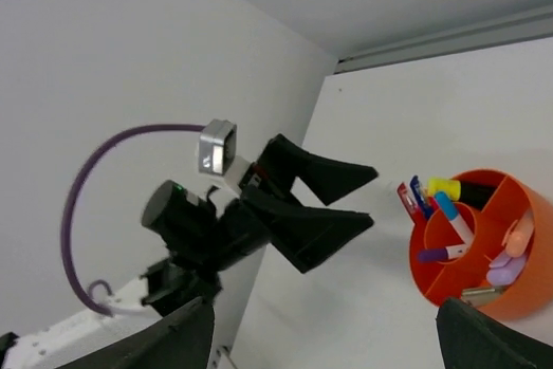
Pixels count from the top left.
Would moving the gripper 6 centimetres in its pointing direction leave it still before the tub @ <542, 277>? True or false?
true
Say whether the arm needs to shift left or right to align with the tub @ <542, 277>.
right
